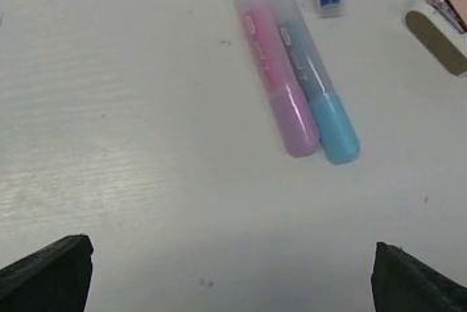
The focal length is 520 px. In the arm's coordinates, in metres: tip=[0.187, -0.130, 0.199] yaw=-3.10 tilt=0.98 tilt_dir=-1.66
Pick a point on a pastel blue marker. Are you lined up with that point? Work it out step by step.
Pastel blue marker: at (338, 136)
Spot straight below the gripper: (183, 244)
Gap right in the picture ~ 0.098 m
Gap up in the picture ~ 0.070 m
Picture right, in the arm's axes = (cos(yaw), sin(yaw)) = (cos(-3.10), sin(-3.10)) = (-0.999, -0.042)
Picture up, in the arm's axes = (-sin(yaw), cos(yaw)) = (0.042, -0.999)
Move = gap right * picture right + gap up * picture up = 0.098 * (-0.999, -0.042) + 0.070 * (0.042, -0.999) = (-0.095, -0.074) m
New position = tip + move = (0.187, -0.130) + (-0.095, -0.074) = (0.092, -0.204) m
Distance to move = sqrt((-0.095)**2 + (-0.074)**2) = 0.120 m
Lined up (within 0.02 m)? 0.120 >= 0.02, so no
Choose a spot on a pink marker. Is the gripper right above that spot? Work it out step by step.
Pink marker: at (292, 110)
Spot straight below the gripper: (183, 244)
Gap right in the picture ~ 0.068 m
Gap up in the picture ~ 0.086 m
Picture right, in the arm's axes = (cos(yaw), sin(yaw)) = (cos(-3.10), sin(-3.10)) = (-0.999, -0.042)
Picture up, in the arm's axes = (-sin(yaw), cos(yaw)) = (0.042, -0.999)
Move = gap right * picture right + gap up * picture up = 0.068 * (-0.999, -0.042) + 0.086 * (0.042, -0.999) = (-0.064, -0.089) m
New position = tip + move = (0.187, -0.130) + (-0.064, -0.089) = (0.123, -0.219) m
Distance to move = sqrt((-0.064)**2 + (-0.089)**2) = 0.110 m
Lined up (within 0.02 m)? 0.110 >= 0.02, so no
